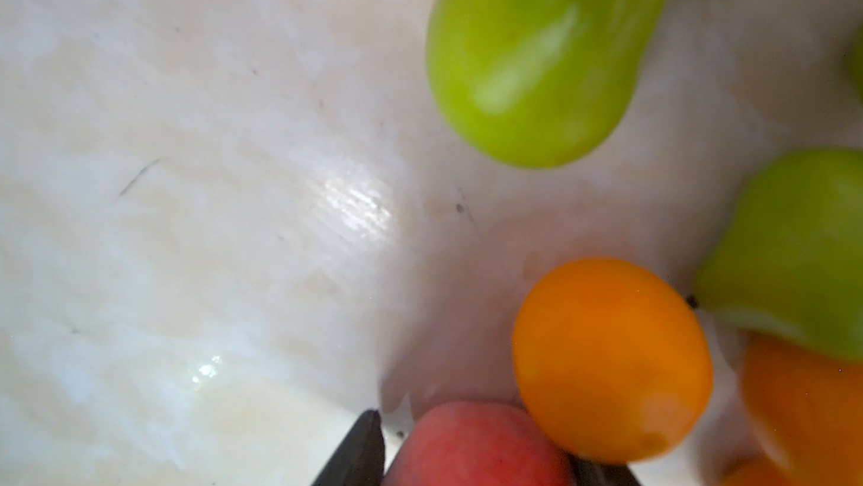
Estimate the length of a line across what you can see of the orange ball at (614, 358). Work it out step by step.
Real size ≈ 3.1 cm
Edges: (517, 381), (704, 338)
Size in pixels = √((704 − 517)² + (381 − 338)²) = 192 px
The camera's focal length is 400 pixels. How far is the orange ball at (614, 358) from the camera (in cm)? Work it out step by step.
Distance = focal length × real size ÷ size in pixels = 400 × 3.1 ÷ 192 = 6.5 cm
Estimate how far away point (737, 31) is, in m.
0.068
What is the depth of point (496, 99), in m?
0.049
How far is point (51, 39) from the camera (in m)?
0.076
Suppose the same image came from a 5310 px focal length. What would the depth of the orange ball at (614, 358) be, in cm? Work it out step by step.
Distance = focal length × real size ÷ size in pixels = 5310 × 3.1 ÷ 192 = 85.7 cm
